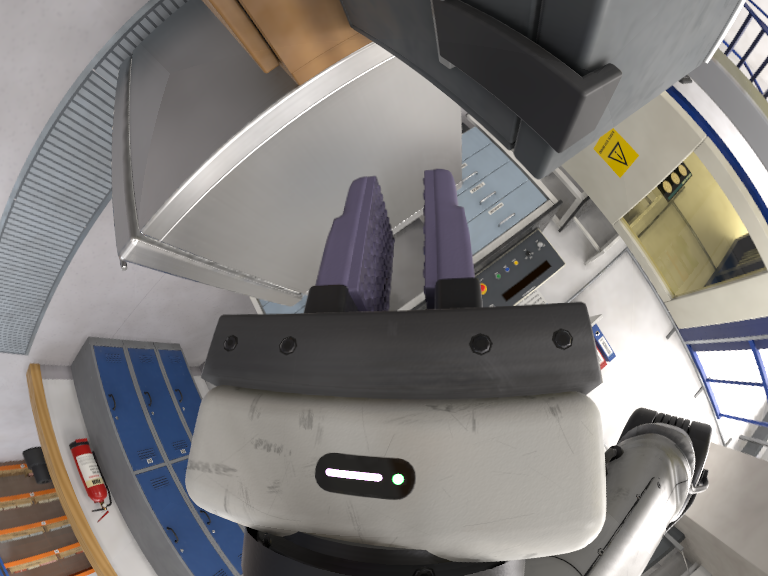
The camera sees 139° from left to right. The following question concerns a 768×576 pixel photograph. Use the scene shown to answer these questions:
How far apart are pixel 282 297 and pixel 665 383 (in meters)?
3.019

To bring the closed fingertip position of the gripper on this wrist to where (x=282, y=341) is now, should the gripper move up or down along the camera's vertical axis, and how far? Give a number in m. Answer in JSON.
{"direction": "down", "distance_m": 0.045}

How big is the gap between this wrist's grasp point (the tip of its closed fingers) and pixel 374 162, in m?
0.433

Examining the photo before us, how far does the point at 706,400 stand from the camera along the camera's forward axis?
5.619ft

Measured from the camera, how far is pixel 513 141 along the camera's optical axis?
16.0cm

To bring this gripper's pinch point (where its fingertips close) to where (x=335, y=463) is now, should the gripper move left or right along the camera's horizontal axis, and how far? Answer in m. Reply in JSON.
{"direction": "left", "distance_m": 0.019}

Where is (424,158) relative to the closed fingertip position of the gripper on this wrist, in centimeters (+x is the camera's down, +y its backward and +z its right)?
(-22.5, -46.5, 7.1)

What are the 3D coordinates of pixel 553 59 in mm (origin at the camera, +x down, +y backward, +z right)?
(-81, -81, 60)

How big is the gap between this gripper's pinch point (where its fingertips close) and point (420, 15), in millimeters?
123

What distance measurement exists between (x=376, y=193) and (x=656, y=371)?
3.045 m

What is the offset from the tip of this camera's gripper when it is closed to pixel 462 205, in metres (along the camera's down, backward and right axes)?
(-0.462, -1.692, 0.461)

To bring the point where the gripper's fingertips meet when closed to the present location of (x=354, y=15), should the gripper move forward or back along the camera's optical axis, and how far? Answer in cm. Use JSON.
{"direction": "forward", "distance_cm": 6.8}

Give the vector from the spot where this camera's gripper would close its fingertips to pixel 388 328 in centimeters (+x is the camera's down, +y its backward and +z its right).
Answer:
(4.1, 5.9, -0.9)

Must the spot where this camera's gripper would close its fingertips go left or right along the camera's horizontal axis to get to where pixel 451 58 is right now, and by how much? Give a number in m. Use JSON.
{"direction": "right", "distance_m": 0.024}

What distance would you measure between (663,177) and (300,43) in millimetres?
1451

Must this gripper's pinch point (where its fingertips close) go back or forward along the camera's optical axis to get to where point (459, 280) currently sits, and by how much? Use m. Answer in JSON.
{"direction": "back", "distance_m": 0.049}

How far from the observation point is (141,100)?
16.45 inches

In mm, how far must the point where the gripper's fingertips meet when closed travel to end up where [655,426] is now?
218

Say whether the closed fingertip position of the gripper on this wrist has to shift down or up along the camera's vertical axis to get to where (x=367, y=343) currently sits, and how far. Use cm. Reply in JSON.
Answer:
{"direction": "down", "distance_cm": 4.4}

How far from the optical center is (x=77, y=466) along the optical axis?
1.033 m
